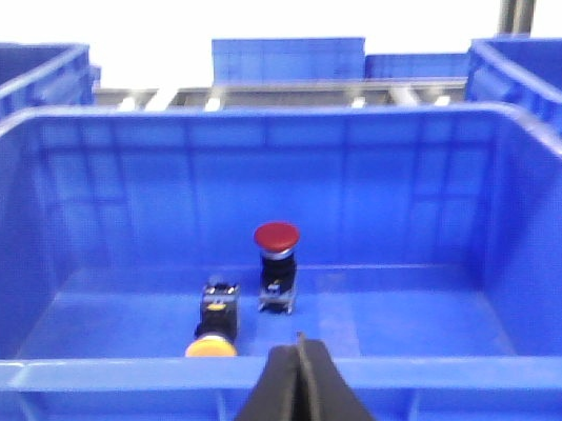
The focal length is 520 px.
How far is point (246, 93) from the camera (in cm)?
110.4
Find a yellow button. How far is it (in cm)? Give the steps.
Pixel: (213, 345)
Endpoints: (189, 345), (234, 345)
Size in pixels = 234 - 189 = 45 px
Physical size ≈ 3.3 cm
Depth = focal length * physical size / size in pixels = 520 * 3.3 / 45 = 38.1 cm
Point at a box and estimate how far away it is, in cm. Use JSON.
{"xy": [239, 374], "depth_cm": 17.8}
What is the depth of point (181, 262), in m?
0.514
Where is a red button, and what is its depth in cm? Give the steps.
Pixel: (276, 238)
Endpoints: (254, 237), (299, 237)
Size in pixels = 299 - 254 = 45 px
Physical size ≈ 3.8 cm
Depth = focal length * physical size / size in pixels = 520 * 3.8 / 45 = 43.9 cm
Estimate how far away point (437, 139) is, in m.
0.450
